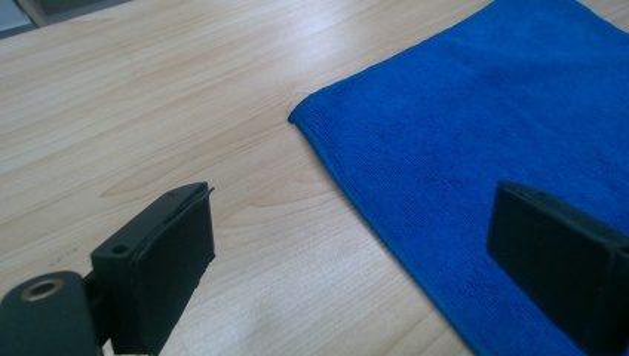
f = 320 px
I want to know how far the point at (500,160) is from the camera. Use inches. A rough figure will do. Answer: 8
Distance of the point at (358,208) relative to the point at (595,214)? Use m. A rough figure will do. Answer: 0.14
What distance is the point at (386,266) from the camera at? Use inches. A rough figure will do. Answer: 7
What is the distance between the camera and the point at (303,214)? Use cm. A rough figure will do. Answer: 19
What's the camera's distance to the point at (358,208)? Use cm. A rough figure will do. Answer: 19
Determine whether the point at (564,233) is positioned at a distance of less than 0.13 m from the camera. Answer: yep
